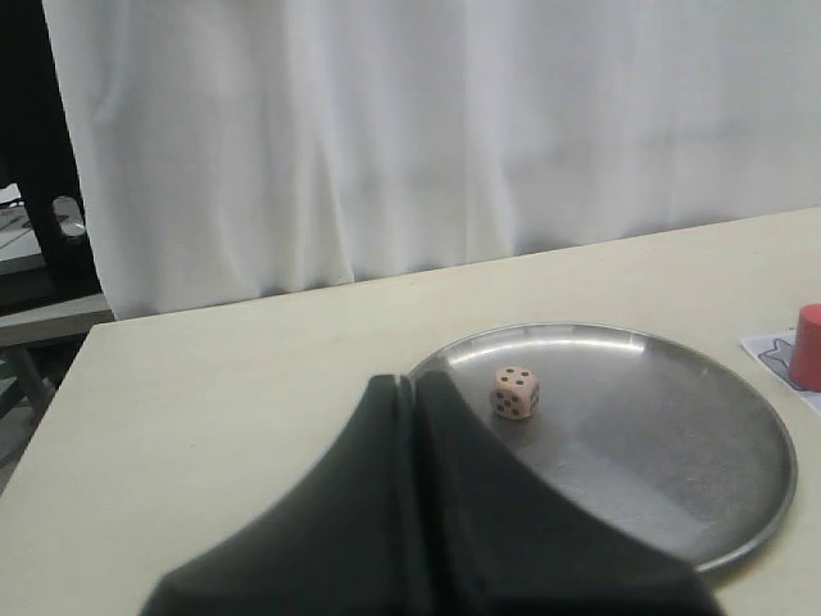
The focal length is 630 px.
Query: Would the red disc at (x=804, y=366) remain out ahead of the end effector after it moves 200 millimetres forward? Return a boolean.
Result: True
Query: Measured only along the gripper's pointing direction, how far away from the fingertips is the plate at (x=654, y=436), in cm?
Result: 25.3
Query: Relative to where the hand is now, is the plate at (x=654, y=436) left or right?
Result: right
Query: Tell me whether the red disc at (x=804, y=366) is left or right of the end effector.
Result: right
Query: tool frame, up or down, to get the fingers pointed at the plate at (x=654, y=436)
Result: down
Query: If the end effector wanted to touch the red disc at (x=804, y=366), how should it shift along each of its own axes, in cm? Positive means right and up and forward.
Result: 28.3, -14.7, 30.7
